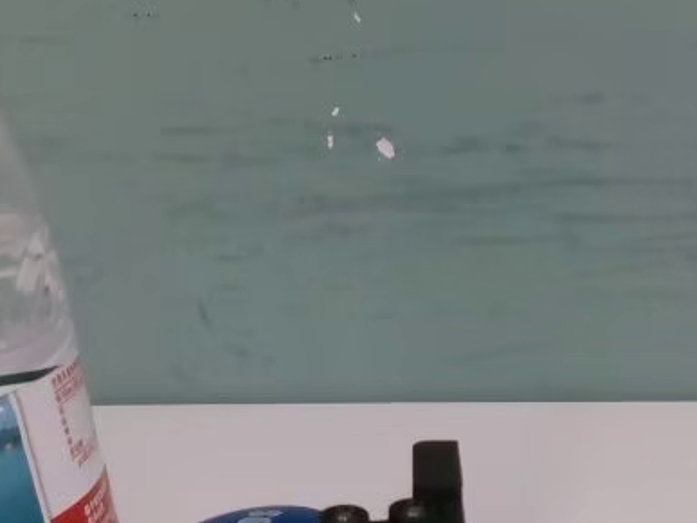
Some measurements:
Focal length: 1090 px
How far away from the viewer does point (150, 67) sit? 0.525 metres
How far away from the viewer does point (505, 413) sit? 0.501 metres
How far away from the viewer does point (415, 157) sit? 0.497 metres
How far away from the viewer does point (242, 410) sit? 0.553 metres
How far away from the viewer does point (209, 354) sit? 0.564 metres
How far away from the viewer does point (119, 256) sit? 0.563 metres
